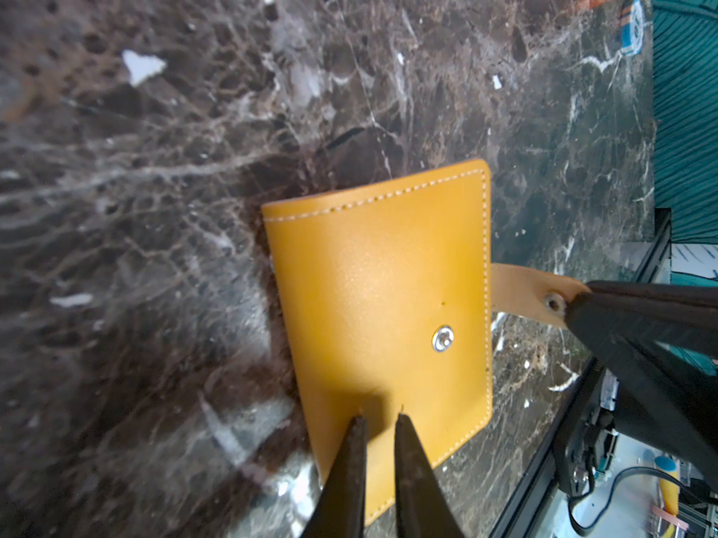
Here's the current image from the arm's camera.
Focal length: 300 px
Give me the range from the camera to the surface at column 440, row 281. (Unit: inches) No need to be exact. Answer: The surface at column 440, row 281 sits about 4 in away.
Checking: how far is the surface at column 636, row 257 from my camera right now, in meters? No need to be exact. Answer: I'd say 0.33 m.
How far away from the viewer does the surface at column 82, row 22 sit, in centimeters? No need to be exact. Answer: The camera is 6 cm from the surface at column 82, row 22.
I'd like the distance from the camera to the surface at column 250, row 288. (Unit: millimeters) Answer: Somewhere near 89 mm.
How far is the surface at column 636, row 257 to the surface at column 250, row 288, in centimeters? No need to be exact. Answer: They're about 43 cm apart.
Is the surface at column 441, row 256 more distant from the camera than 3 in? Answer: Yes
